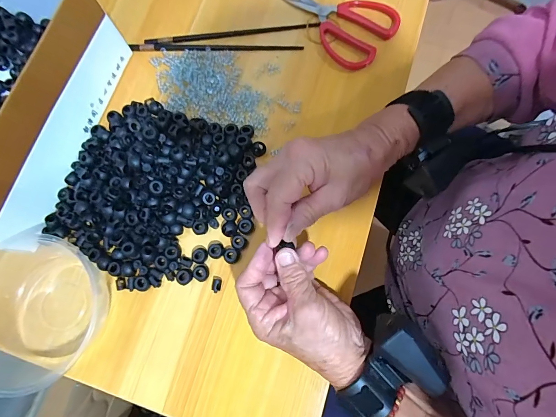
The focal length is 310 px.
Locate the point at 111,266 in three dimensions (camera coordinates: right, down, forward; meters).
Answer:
(-0.187, 0.065, 0.345)

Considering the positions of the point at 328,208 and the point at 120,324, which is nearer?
the point at 328,208

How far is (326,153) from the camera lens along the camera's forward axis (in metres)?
0.248

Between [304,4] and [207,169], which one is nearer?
[207,169]

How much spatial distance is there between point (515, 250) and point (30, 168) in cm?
48.9

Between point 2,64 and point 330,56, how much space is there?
435 mm

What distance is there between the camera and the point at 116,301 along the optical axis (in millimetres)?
339

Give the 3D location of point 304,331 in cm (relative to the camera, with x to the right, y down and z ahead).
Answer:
(2.1, 10.0, 25.1)

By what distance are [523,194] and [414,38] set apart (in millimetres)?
274

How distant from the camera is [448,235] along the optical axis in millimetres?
311

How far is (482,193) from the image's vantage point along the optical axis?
0.292 meters

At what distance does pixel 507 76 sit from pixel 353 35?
0.207m

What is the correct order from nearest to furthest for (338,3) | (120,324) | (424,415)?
(424,415), (120,324), (338,3)

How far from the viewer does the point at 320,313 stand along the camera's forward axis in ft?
0.825

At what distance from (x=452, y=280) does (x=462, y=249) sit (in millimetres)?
31

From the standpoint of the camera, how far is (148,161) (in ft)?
1.129

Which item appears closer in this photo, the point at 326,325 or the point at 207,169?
the point at 326,325

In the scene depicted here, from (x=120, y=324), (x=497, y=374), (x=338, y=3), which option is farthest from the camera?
(x=338, y=3)

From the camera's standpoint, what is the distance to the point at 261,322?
27.4cm

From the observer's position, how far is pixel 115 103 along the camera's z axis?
40.9cm

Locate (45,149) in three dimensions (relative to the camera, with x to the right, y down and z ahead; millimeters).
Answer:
(-273, -69, 362)

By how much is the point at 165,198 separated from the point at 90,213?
0.279 feet

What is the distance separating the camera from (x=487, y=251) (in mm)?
265
